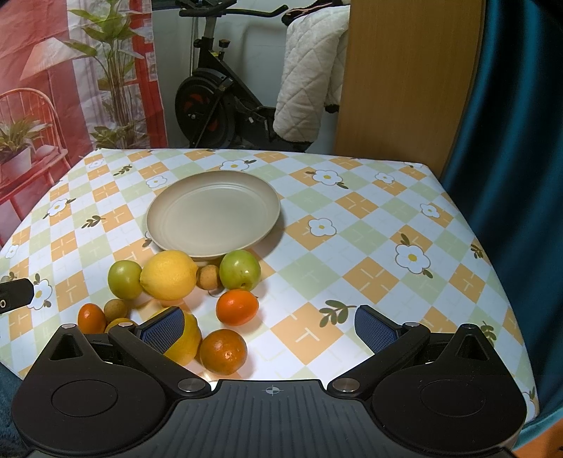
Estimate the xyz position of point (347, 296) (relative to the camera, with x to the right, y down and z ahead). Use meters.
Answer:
(0.091, 0.059, 0.298)

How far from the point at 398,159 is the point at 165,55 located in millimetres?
1455

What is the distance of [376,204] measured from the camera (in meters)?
0.42

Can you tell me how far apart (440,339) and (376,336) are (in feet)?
0.11

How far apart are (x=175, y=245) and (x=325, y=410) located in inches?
13.09

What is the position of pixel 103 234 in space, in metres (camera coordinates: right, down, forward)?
(-0.274, -0.019, 0.368)

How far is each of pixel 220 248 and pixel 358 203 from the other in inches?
9.56

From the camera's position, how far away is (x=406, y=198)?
0.44 meters

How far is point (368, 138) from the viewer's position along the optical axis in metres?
0.62

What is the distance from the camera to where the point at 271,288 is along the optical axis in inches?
12.08

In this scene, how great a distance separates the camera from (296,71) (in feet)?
2.31

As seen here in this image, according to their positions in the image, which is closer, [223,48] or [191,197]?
[191,197]

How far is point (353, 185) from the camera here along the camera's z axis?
46.3cm

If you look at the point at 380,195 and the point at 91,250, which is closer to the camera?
the point at 91,250

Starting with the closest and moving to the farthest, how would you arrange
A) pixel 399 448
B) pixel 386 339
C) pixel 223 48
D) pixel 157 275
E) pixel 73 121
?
pixel 399 448 < pixel 386 339 < pixel 157 275 < pixel 73 121 < pixel 223 48

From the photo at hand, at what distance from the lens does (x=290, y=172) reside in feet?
1.60

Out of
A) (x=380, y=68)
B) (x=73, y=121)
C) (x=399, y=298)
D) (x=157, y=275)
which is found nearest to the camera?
(x=157, y=275)

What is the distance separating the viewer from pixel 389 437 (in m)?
0.04

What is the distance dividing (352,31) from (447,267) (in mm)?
562

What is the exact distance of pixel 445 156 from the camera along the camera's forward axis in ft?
1.71

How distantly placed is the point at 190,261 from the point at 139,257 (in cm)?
11.2

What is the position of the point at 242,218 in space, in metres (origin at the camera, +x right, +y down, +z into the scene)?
(-0.042, -0.041, 0.385)

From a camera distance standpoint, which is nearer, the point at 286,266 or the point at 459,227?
the point at 286,266
